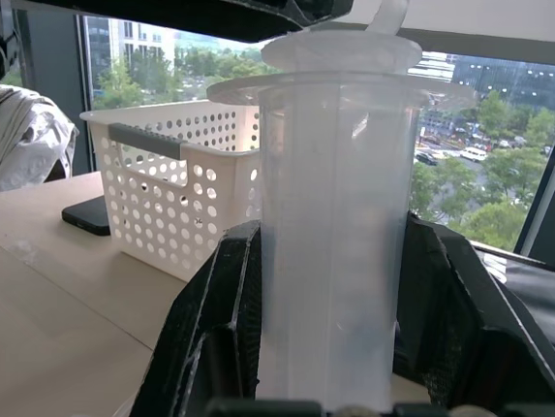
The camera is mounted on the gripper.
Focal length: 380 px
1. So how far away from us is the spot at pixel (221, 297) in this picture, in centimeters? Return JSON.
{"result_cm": 6.6}
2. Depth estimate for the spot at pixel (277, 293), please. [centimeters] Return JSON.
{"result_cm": 8.9}
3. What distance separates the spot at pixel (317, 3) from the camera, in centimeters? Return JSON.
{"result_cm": 7.8}
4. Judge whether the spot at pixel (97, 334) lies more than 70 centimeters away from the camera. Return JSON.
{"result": false}
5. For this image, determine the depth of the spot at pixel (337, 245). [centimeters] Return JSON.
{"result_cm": 8.2}
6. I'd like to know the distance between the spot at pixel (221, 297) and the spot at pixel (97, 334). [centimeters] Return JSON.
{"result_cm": 27.1}
